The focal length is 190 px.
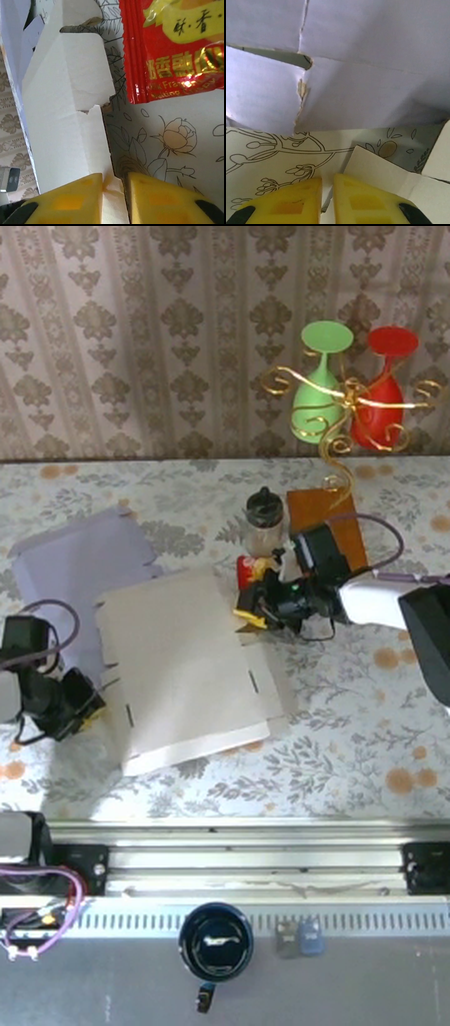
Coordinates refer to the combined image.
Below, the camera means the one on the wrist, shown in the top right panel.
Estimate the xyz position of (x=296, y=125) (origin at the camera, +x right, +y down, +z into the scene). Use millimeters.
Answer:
(-14, 5, 64)

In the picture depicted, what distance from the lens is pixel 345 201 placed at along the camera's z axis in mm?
66

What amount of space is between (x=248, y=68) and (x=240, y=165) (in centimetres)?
3.7

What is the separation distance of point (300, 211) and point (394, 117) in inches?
2.16

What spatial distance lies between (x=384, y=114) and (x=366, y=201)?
36mm

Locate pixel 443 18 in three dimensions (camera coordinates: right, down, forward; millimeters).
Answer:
(38, -33, 71)

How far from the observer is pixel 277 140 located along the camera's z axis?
7.0 cm

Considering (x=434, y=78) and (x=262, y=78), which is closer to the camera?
(x=262, y=78)

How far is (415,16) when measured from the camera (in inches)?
2.56

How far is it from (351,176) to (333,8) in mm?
73

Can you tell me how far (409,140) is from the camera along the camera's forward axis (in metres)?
0.111

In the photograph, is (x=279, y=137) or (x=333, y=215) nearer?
(x=279, y=137)

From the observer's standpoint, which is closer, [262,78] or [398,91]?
[262,78]

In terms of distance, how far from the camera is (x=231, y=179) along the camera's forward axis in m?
0.067

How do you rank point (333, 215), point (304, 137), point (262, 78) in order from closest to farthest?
point (262, 78), point (304, 137), point (333, 215)

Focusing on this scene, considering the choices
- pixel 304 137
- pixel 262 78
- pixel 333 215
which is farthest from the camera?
pixel 333 215

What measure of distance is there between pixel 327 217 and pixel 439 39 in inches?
3.86

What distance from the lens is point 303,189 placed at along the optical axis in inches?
2.90

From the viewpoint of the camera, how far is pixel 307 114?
0.064 meters

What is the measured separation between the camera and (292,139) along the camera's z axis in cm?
7.3

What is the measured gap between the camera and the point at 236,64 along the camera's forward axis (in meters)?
0.050

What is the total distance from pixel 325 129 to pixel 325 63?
0.027 m

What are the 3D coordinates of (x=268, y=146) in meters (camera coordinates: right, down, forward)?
(-0.026, 0.013, 0.069)
